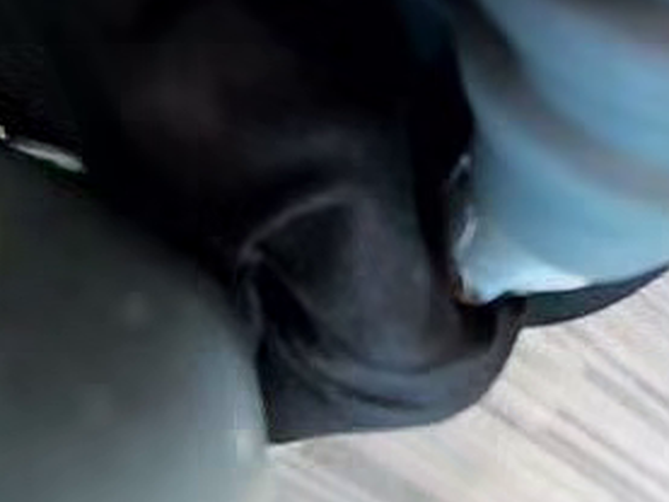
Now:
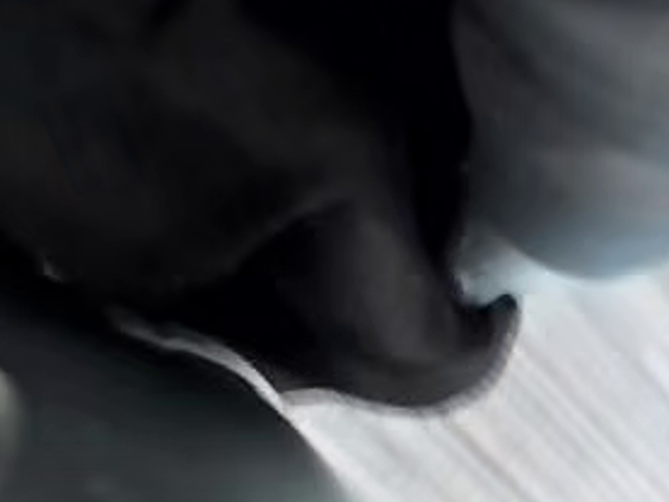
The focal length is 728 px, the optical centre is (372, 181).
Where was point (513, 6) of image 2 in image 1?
on the gripper
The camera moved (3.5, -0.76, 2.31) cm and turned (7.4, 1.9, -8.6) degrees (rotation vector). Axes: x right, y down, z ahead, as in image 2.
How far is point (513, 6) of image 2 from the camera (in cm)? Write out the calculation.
Same point in image 1: it moves with the camera, so can't triangulate
Depth: about 8.0 cm
